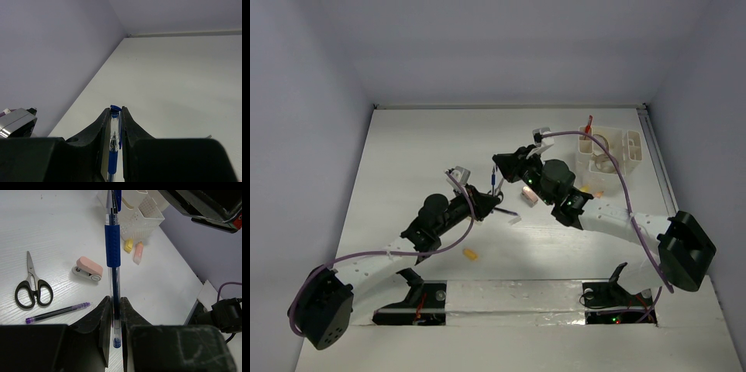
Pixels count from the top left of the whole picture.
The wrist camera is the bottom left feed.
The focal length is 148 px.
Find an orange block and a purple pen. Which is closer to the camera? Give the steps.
Orange block: at (138, 253), depth ≈ 47.0 cm
Purple pen: at (56, 312), depth ≈ 26.2 cm
Compare the depths: 26.2 < 47.0
Closer: purple pen
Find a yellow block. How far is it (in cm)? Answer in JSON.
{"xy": [128, 245], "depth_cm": 45.3}
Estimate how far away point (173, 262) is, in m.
0.597
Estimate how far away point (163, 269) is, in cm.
52.7
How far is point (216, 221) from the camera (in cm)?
9.2
